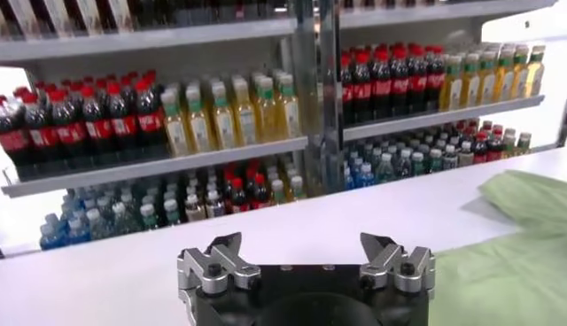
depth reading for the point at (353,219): 388 millimeters
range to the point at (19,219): 1394 millimeters
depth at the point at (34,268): 347 millimeters
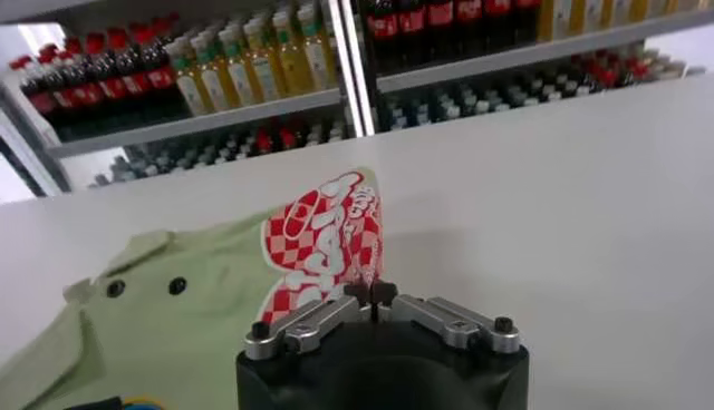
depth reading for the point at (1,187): 1976 millimeters
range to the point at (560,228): 299 millimeters
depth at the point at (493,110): 1053 millimeters
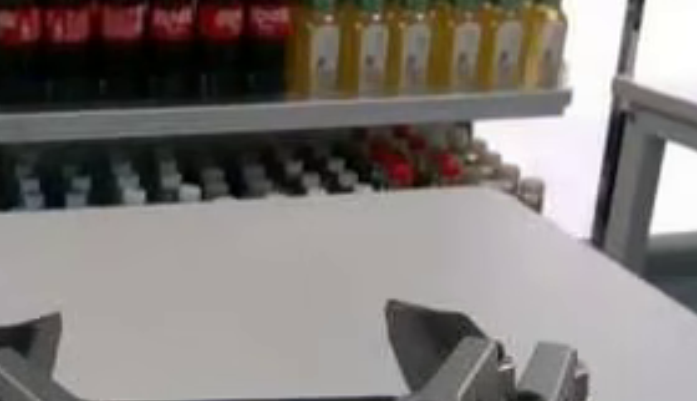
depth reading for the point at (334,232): 611 millimeters
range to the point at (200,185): 1305 millimeters
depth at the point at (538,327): 509 millimeters
